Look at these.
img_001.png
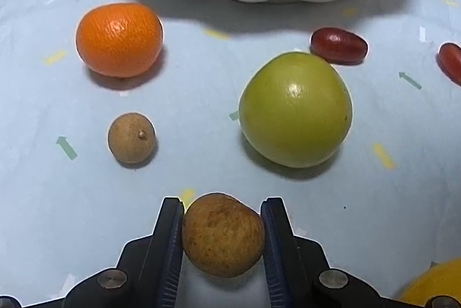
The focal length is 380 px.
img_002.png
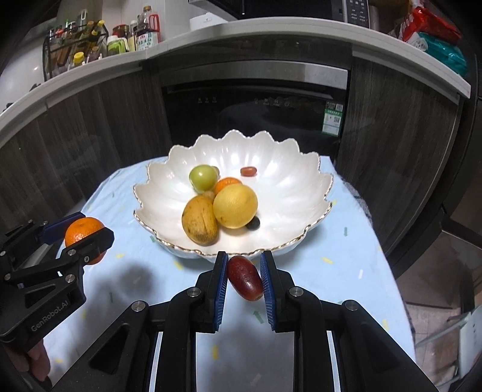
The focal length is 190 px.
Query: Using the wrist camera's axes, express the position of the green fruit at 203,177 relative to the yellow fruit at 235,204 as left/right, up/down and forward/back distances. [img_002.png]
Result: Left: 2.1 inches, up: 1.7 inches and forward: 2.7 inches.
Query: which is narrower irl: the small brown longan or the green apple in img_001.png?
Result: The small brown longan.
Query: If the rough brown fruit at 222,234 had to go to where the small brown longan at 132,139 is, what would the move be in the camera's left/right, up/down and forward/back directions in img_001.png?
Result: Left: 1.5 inches, up: 0.9 inches and forward: 2.3 inches.
